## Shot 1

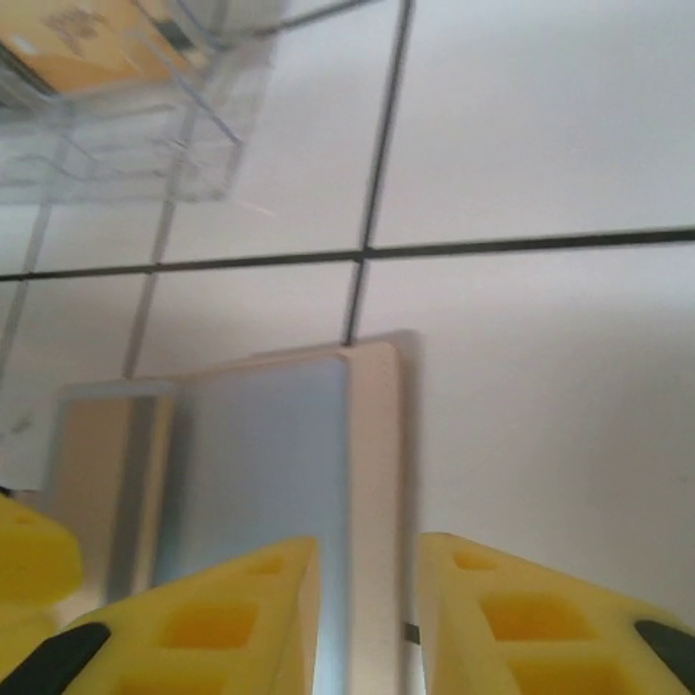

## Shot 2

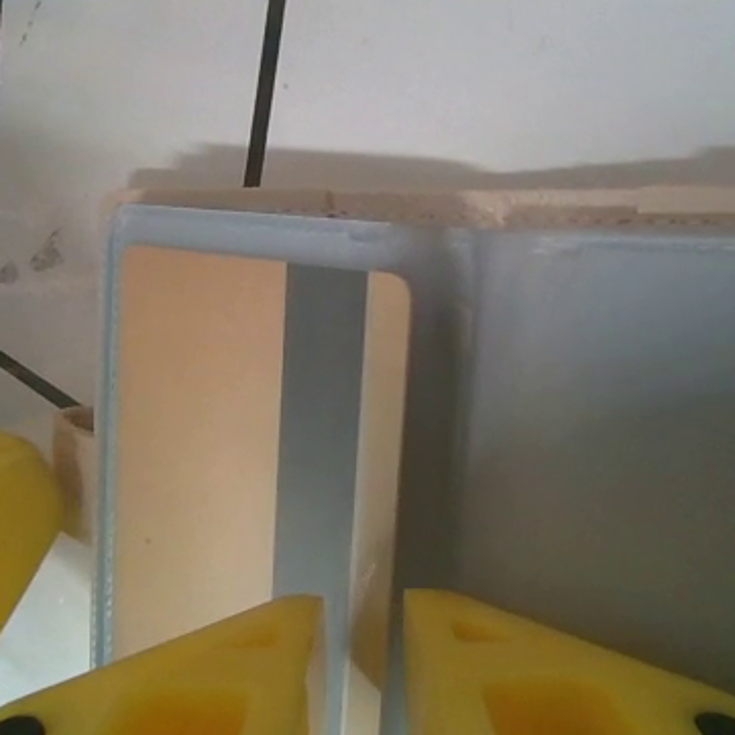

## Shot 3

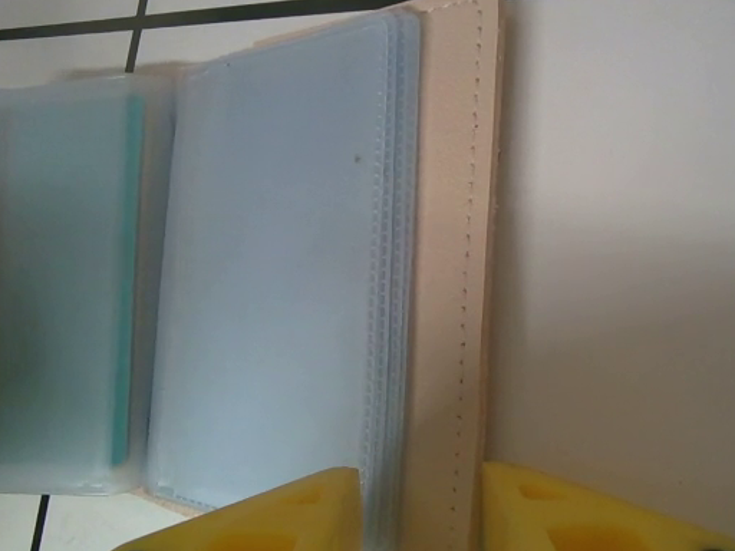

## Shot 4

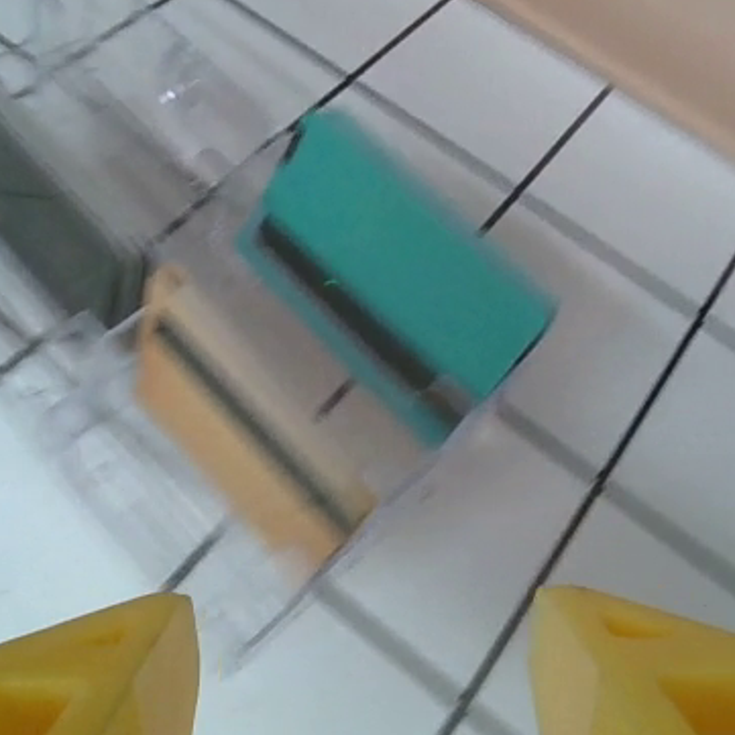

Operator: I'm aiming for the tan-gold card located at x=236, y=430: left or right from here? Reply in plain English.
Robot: Left, as far as I can tell.
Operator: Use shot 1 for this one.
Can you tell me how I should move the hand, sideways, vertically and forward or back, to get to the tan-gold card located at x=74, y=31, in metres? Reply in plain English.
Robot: 0.106 meters left, 0.086 meters up and 0.170 meters forward in the hand's frame.
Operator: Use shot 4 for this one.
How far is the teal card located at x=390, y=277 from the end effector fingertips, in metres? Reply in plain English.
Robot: The gap is 0.138 meters.
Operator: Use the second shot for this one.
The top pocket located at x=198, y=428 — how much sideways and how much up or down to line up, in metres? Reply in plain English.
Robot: It needs 0.023 meters left and 0.010 meters up.
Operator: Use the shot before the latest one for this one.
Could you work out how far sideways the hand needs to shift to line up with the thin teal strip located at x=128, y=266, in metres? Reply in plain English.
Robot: Looks like 0.064 meters left.
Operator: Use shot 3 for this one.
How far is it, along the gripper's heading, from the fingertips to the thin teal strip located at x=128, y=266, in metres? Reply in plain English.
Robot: About 0.045 meters along the axis.
